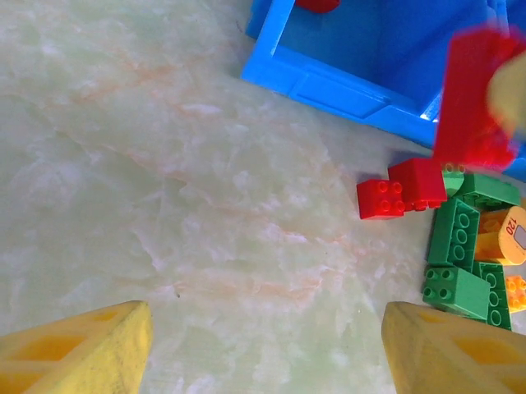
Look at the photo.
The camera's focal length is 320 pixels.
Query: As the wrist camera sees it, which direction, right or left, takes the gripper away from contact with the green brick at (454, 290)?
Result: left
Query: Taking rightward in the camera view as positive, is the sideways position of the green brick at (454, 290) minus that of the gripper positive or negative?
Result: positive
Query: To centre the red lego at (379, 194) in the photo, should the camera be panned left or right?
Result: right
